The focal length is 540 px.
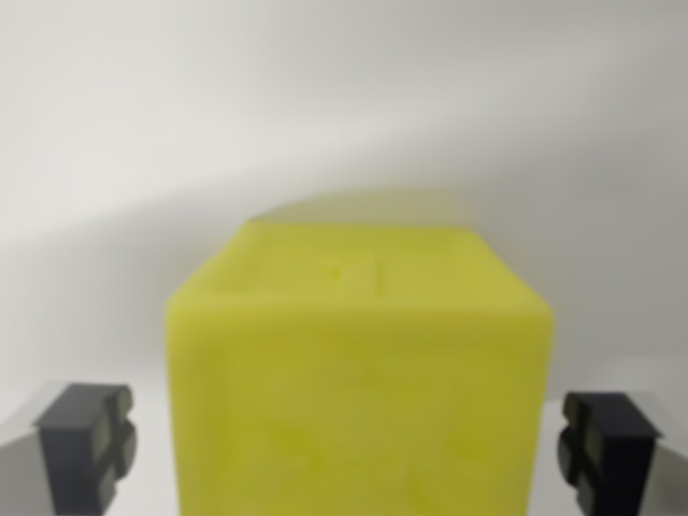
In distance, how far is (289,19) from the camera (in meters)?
0.115

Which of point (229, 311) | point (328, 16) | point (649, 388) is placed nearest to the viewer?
point (229, 311)

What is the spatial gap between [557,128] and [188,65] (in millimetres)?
82

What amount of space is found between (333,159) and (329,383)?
0.059m

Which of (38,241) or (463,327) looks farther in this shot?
(38,241)

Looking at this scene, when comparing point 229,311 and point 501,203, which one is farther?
point 501,203

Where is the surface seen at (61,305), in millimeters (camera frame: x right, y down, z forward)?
(-71, 11, 133)

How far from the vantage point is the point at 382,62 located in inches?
4.63

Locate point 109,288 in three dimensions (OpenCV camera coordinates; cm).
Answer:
(-5.9, 0.7, 13.2)

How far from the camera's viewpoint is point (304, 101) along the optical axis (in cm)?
12.0

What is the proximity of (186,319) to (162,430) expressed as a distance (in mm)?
81

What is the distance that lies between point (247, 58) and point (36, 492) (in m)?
0.090

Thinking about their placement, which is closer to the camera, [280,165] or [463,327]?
[463,327]

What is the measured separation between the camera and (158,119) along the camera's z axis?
0.397ft

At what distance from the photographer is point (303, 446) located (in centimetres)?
8.2

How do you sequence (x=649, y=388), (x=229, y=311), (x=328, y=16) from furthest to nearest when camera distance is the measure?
(x=649, y=388)
(x=328, y=16)
(x=229, y=311)

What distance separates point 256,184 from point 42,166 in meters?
0.048

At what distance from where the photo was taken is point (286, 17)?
0.115m

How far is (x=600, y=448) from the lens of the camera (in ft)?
0.299

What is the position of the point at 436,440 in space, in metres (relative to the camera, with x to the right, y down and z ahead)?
(0.013, 0.027, 0.083)

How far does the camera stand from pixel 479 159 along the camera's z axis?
12.3cm

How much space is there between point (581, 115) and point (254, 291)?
0.084m

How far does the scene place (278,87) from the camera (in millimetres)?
119
